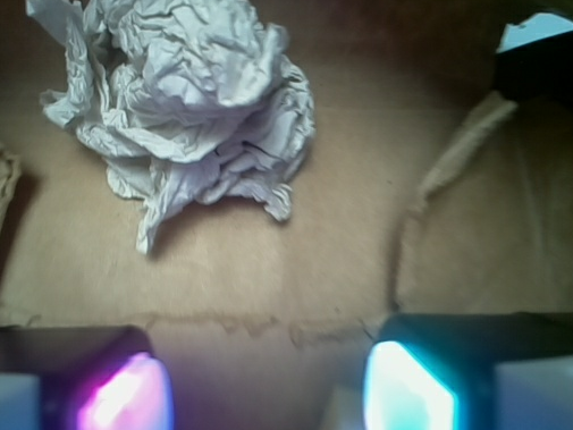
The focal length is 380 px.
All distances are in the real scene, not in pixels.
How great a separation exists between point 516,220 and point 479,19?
0.061 metres

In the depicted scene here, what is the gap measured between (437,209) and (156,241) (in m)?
0.079

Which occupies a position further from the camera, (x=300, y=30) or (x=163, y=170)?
(x=300, y=30)

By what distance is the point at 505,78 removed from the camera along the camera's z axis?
0.117 metres

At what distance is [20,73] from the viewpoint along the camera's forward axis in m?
0.101

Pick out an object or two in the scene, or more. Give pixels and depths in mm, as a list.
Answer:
- crumpled off-white paper wad [185, 78]: 66 mm

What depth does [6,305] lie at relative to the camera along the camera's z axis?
0.287 ft

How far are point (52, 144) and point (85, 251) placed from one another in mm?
33

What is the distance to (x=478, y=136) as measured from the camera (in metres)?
0.087

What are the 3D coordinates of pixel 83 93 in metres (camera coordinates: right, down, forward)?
(-0.044, -0.026, 0.076)

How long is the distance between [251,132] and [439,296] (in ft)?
0.220

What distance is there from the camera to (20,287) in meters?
0.089

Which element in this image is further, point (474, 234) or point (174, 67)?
point (474, 234)

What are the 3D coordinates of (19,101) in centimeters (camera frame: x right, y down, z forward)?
(-7.9, -3.4, 10.1)

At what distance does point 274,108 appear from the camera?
0.088 meters

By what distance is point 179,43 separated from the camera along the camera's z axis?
0.215ft

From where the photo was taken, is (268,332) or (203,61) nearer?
(203,61)

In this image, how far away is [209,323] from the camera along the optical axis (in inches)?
3.74
